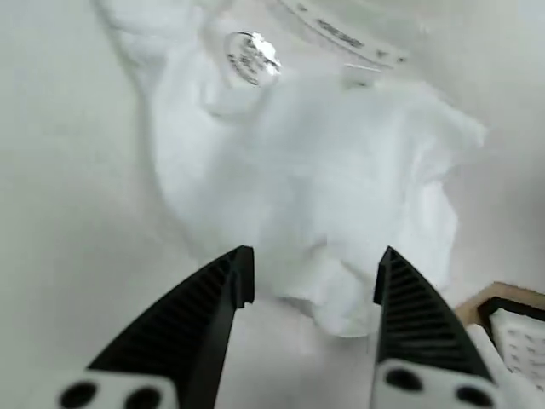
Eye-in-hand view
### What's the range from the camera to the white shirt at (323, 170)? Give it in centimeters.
about 23.9 centimeters

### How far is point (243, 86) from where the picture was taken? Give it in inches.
about 9.1 inches

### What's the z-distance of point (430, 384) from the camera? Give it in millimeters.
about 72 millimeters

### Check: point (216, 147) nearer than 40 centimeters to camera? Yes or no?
yes

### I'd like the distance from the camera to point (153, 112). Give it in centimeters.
about 24.1 centimeters

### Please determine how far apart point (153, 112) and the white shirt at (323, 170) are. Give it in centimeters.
about 11.1 centimeters

